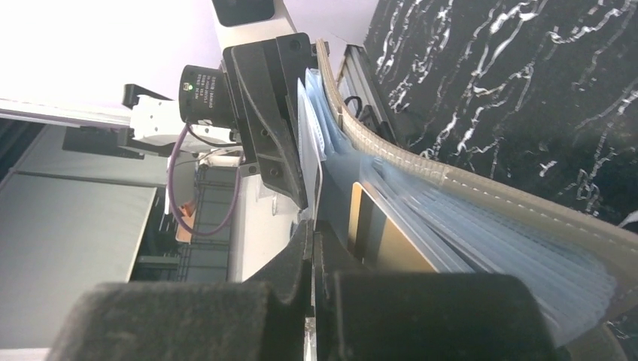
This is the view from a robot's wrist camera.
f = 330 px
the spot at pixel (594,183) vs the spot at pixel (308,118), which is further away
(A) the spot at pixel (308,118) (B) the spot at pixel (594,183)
B
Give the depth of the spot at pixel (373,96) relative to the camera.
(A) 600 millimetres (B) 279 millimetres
A
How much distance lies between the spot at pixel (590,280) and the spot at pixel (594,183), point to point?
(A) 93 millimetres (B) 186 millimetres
B
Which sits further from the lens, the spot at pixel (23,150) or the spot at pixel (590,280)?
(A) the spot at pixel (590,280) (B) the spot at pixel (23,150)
B
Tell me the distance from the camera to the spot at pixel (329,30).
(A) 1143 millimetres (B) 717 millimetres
B
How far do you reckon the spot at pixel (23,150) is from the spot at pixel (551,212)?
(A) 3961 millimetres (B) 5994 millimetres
A
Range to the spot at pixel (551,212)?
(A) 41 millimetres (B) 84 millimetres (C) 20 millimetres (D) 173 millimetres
B
